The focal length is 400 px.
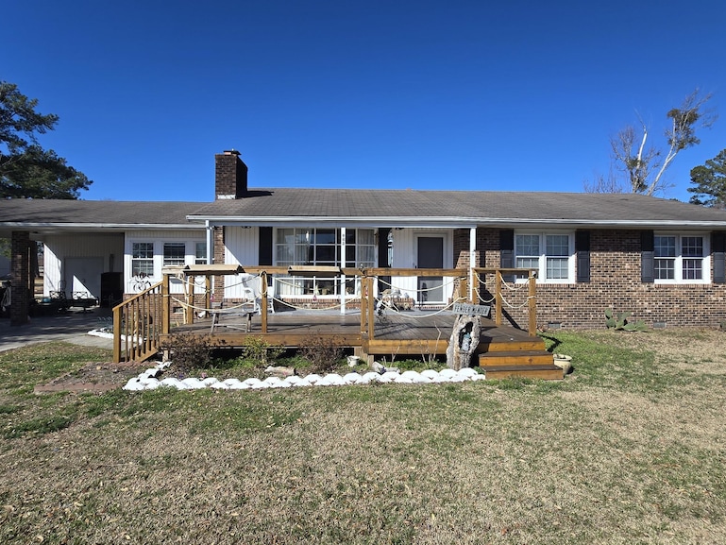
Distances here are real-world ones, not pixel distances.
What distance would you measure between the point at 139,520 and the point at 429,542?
1.86m

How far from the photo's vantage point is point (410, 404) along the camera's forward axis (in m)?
4.86

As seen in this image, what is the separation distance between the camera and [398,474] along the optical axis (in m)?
3.27

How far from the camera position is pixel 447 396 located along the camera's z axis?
5.17m

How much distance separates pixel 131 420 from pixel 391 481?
2.93 m

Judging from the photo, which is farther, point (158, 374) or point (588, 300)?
point (588, 300)

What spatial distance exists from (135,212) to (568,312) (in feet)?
43.1

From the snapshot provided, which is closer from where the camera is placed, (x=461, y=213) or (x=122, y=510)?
(x=122, y=510)

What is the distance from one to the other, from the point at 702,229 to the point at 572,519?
37.7ft

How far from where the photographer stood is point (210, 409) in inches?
184

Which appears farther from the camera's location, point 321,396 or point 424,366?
point 424,366

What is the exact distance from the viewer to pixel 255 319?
26.9 ft

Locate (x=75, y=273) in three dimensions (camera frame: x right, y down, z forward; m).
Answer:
(-11.06, 0.04, 15.46)

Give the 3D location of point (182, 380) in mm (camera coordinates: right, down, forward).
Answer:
(-2523, 1504, 5640)

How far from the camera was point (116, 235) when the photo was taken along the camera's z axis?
1540 centimetres

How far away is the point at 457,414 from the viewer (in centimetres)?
458

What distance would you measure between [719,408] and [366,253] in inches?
303

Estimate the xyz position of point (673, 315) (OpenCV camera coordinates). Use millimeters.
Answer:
(8257, 1157, 10828)

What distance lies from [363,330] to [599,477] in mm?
4127

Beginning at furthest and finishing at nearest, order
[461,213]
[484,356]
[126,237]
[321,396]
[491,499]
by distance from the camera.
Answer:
1. [126,237]
2. [461,213]
3. [484,356]
4. [321,396]
5. [491,499]

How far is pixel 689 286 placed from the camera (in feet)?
35.7

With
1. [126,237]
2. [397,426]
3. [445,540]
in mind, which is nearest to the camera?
[445,540]

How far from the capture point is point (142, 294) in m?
6.22
